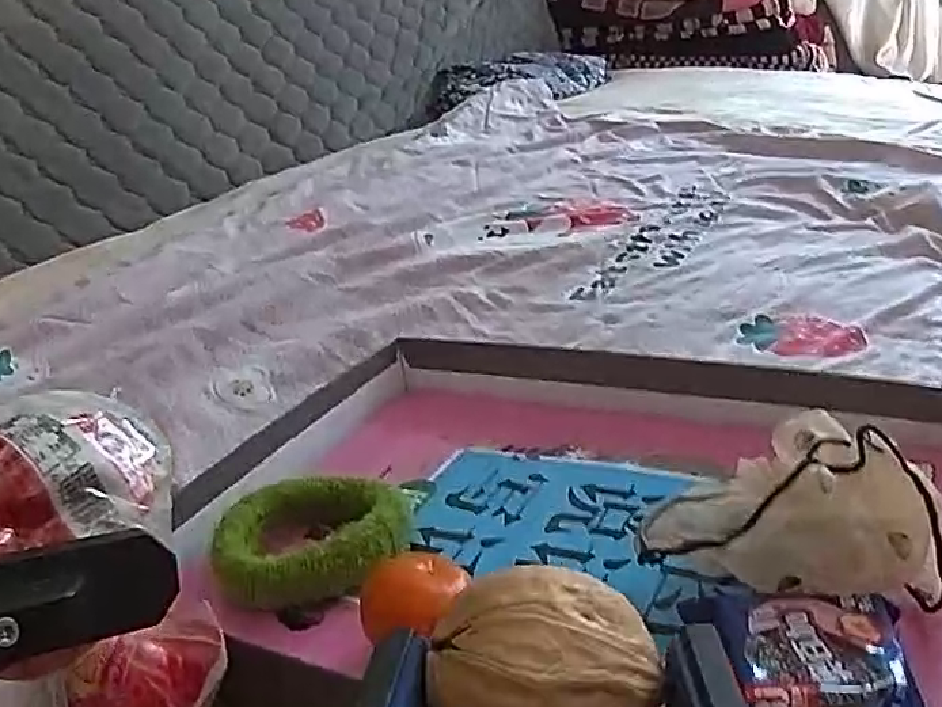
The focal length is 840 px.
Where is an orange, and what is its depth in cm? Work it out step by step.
Pixel: (406, 590)
Opposite edges: (371, 640), (436, 555)
Span in the image = √((436 - 371)² + (640 - 555)²) = 107 px
Physical span ≈ 3.4 cm
Distance from the camera = focal length · physical span / span in the image = 840 · 3.4 / 107 = 26.7 cm
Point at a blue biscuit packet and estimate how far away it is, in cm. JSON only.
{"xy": [820, 664], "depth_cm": 20.5}
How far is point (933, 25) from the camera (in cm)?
219.2
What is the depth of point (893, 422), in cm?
35.0
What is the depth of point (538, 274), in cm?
56.9
